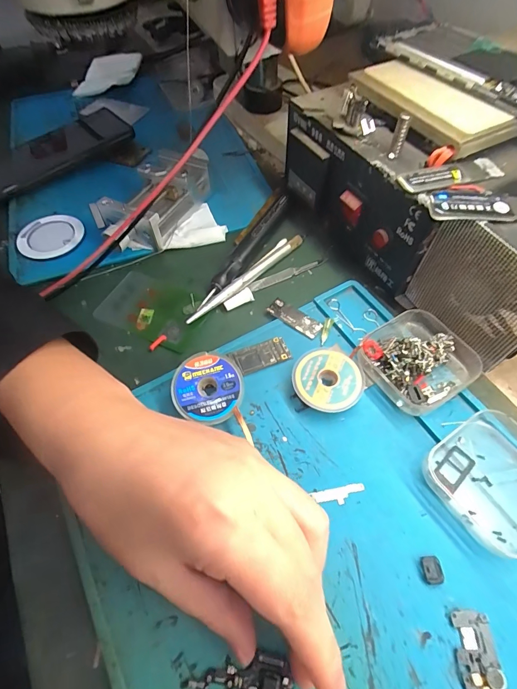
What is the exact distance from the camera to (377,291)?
0.956 feet

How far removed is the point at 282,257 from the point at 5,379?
21.7cm

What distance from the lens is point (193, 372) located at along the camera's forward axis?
0.762 feet

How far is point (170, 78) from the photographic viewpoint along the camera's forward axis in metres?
0.47

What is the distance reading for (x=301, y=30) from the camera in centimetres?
20.3

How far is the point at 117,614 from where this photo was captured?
17.7cm

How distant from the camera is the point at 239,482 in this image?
0.479 ft

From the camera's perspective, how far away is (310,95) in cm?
28.2

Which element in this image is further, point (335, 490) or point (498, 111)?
point (498, 111)

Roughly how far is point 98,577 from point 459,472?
20.4cm

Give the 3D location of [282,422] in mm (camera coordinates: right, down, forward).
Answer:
(16, 51, 231)

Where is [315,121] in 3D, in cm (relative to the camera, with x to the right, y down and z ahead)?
(4.3, -16.7, 26.8)

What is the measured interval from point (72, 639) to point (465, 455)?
0.749 feet

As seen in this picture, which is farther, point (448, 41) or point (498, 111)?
point (448, 41)

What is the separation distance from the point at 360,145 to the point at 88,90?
421 mm

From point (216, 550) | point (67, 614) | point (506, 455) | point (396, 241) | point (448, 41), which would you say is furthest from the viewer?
point (448, 41)

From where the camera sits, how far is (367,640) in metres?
0.17

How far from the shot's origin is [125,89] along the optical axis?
1.583 ft

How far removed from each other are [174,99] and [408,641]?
1.866 ft

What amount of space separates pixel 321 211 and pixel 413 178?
9.8 cm

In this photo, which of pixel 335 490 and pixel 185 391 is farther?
pixel 185 391

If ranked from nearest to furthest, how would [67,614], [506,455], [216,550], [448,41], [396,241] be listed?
[216,550] < [67,614] < [506,455] < [396,241] < [448,41]

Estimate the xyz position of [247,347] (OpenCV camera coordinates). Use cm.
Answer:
(-0.8, 0.2, 25.7)
